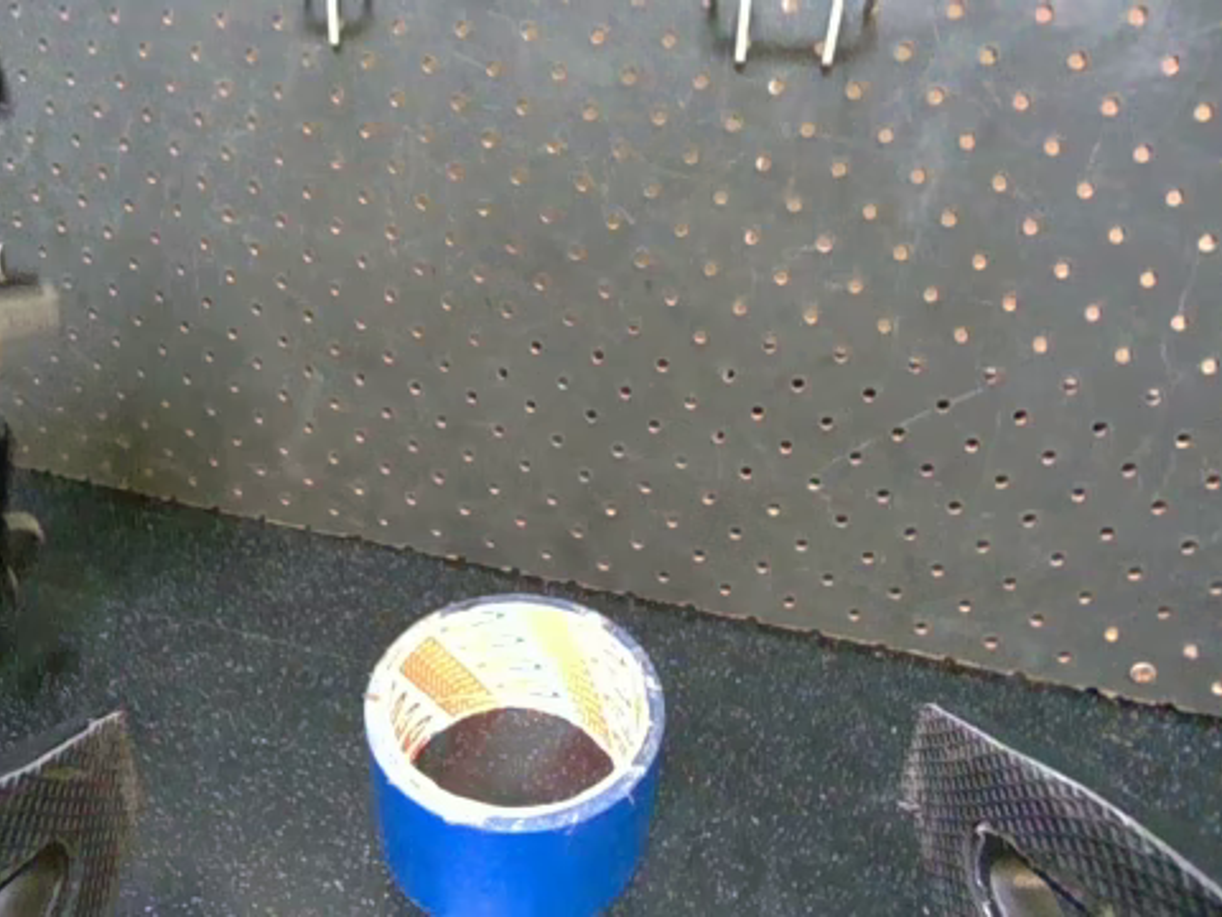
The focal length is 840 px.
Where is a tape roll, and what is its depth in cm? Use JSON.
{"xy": [512, 653], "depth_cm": 27.2}
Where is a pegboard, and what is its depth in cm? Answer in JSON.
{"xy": [836, 352], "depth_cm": 31.2}
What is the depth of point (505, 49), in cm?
30.9
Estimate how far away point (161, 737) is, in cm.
29.2
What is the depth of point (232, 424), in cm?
39.8
